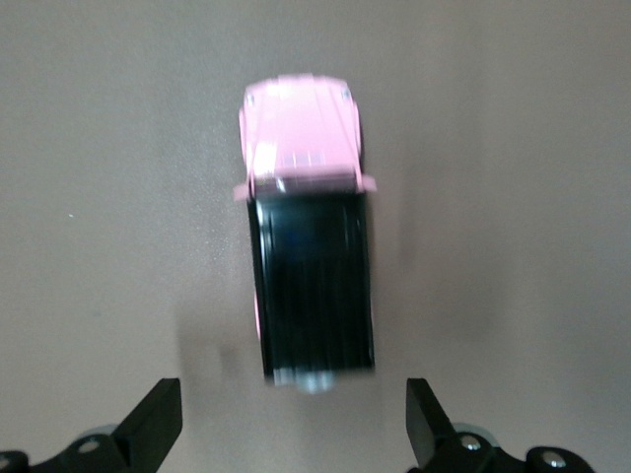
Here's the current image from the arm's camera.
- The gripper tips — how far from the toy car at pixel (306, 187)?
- Right now, the toy car at pixel (306, 187) is 84 millimeters from the gripper tips.
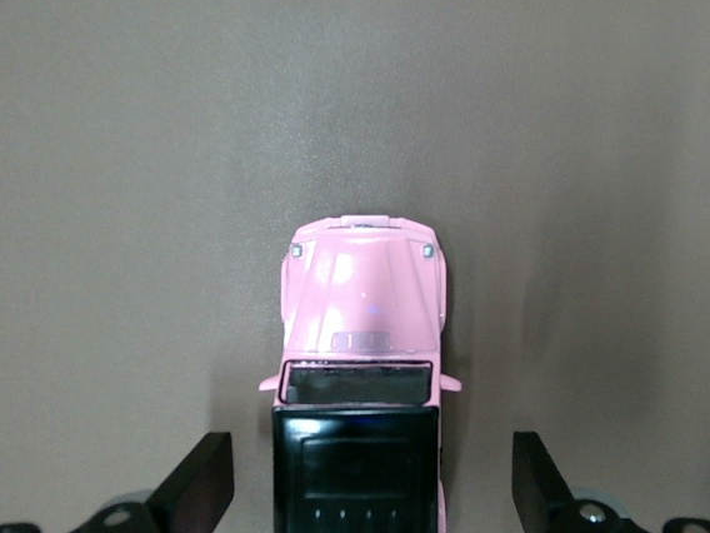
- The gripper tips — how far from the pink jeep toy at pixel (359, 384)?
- Right now, the pink jeep toy at pixel (359, 384) is 41 millimeters from the gripper tips.
